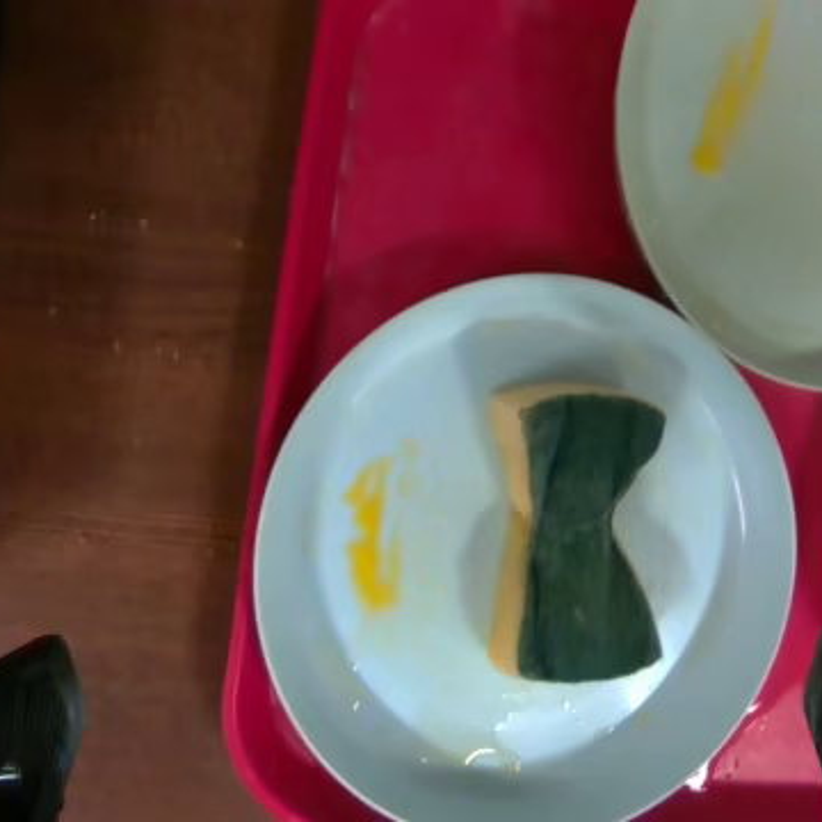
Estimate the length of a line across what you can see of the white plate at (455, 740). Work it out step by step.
Real size: about 18.8 cm
Opposite edges: (256, 546), (793, 546)
Size in the image = 793 - 256 = 537 px
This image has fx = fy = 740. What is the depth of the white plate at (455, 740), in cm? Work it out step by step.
Depth = focal length * real size / size in the image = 740 * 18.8 / 537 = 25.9 cm
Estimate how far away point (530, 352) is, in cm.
25.9
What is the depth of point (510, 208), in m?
0.259
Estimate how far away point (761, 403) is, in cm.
28.5
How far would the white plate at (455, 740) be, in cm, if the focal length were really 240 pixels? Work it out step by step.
Depth = focal length * real size / size in the image = 240 * 18.8 / 537 = 8.4 cm
